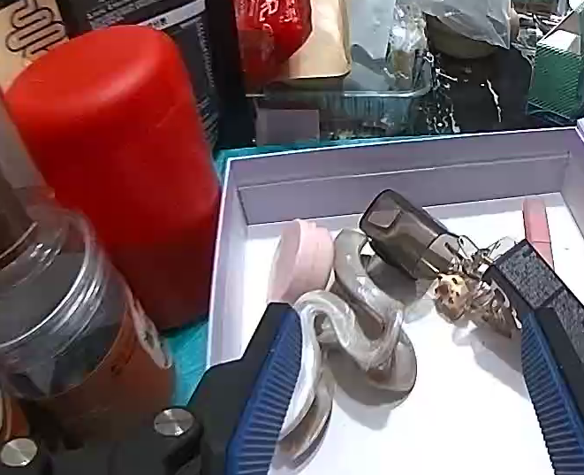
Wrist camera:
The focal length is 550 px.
[INFO] the spot at pixel (551,150) z-depth: 31.3 centimetres
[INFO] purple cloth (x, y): can't see any purple cloth
[INFO] red canister (x, y): (113,153)
[INFO] point-to-point distance the spot at pixel (51,19)–the smoky brown perfume bottle seen at (405,228): 23.8 centimetres
[INFO] the gold trinket depth (from camera): 27.9 centimetres
